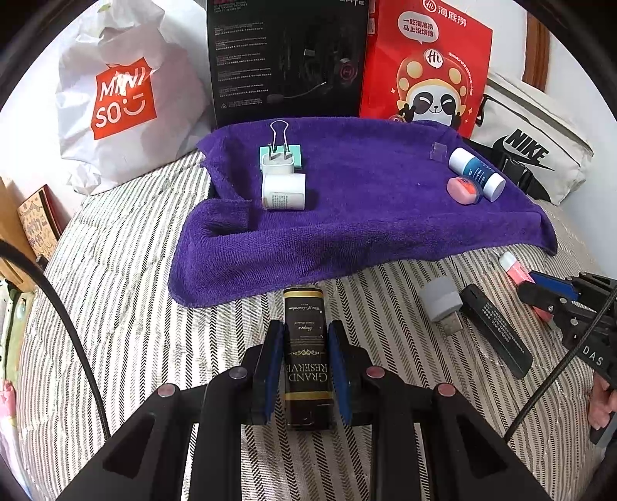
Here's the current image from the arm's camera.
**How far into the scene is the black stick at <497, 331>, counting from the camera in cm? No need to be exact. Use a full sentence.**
The scene depth at the black stick at <497, 331> is 11 centimeters.

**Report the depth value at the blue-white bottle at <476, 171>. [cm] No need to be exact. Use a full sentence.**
The estimated depth of the blue-white bottle at <476, 171> from the camera is 21 centimeters.

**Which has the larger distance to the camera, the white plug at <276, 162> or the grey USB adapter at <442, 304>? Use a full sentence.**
Of the white plug at <276, 162> and the grey USB adapter at <442, 304>, the more remote from the camera is the white plug.

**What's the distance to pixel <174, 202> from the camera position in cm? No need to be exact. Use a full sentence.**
Seen from the camera, pixel <174, 202> lies at a depth of 20 centimeters.

